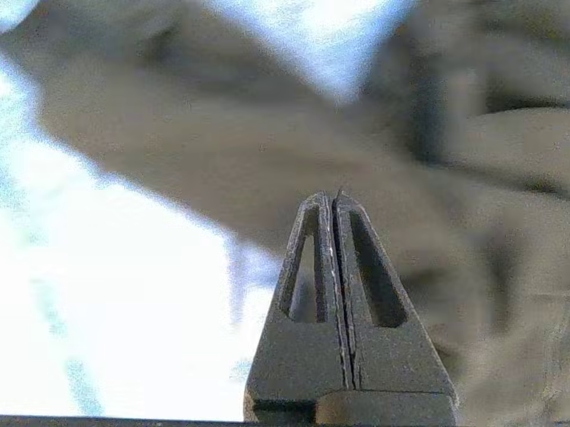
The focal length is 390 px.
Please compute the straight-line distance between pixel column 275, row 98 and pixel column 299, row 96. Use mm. 16 millimeters
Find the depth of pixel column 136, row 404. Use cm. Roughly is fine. 29 centimeters
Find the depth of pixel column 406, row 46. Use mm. 263 millimeters
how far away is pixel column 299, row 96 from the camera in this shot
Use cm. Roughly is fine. 25 centimeters
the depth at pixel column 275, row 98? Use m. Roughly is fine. 0.24 meters
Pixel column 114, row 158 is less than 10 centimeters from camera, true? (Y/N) N
